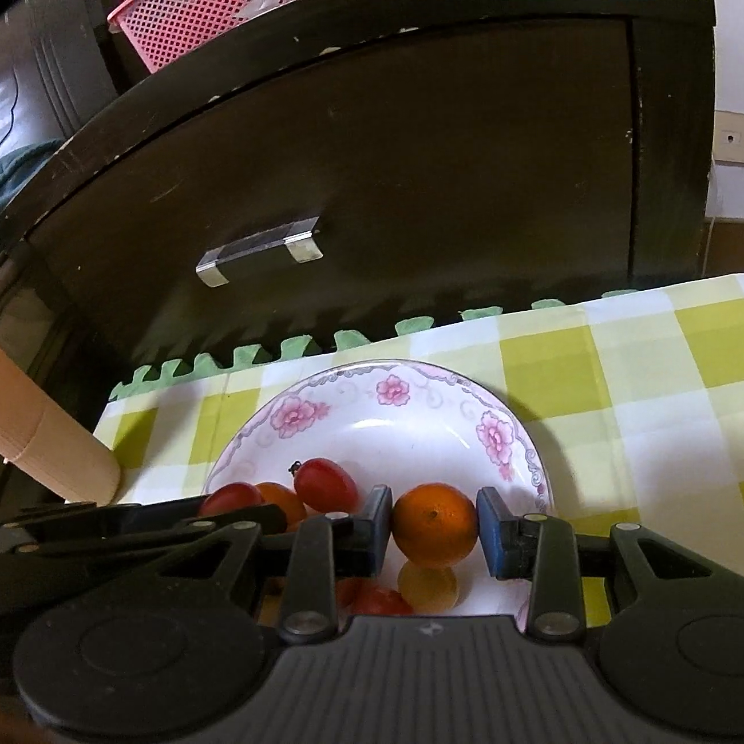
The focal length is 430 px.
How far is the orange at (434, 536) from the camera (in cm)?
14.7
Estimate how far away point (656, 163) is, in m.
0.182
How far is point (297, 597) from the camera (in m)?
0.064
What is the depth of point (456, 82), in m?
0.164
